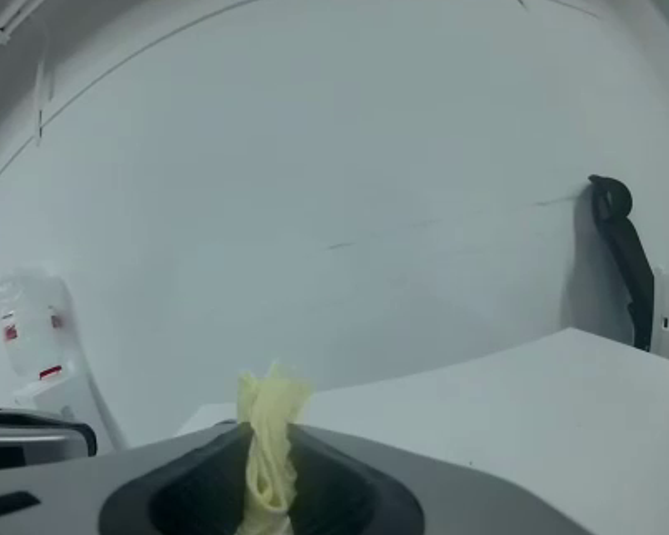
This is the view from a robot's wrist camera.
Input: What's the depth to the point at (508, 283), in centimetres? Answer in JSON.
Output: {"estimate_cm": 75.6}
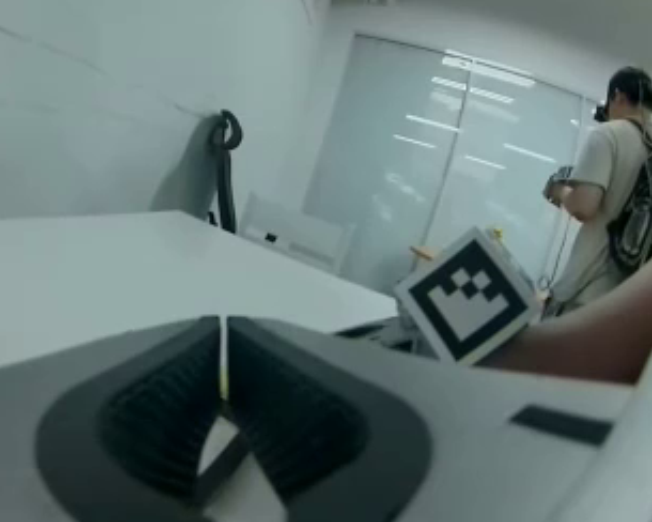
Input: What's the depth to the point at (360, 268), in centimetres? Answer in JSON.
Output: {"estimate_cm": 281.8}
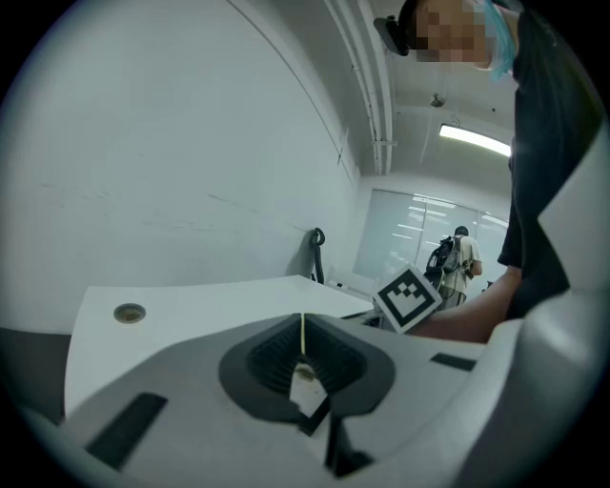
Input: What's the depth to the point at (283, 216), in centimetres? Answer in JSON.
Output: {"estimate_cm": 101.5}
